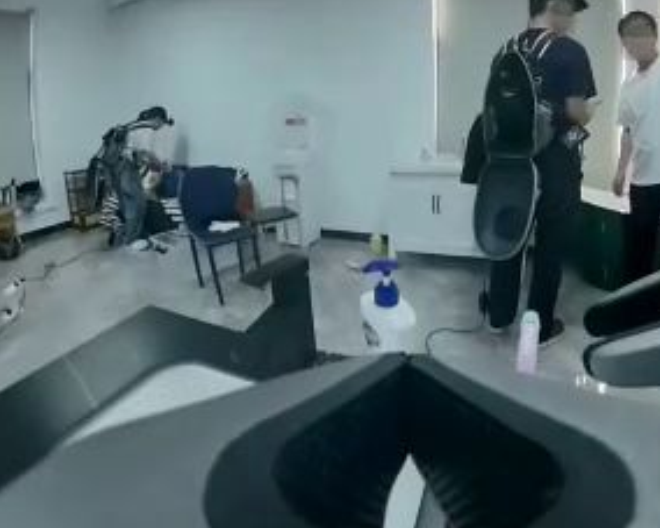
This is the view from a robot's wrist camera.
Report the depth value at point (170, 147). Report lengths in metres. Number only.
3.66
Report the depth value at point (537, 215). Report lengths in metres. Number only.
1.35
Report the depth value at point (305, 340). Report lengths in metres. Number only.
0.52
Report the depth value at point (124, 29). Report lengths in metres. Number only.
3.46
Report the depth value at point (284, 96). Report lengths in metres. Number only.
2.94
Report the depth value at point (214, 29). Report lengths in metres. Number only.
2.97
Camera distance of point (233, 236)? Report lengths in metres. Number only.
2.20
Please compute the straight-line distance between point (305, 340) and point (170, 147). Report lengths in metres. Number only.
3.82
